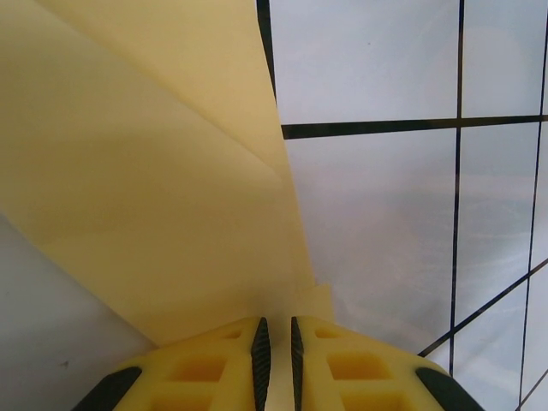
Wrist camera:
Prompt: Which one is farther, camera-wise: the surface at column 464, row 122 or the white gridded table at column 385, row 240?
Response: The surface at column 464, row 122

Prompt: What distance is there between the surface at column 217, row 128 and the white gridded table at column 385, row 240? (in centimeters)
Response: 8 cm

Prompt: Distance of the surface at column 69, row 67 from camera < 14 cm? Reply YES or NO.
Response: YES

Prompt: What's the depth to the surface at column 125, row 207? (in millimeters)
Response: 70 mm

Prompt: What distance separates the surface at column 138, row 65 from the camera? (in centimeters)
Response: 7 cm

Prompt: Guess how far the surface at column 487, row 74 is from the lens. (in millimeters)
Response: 157 mm

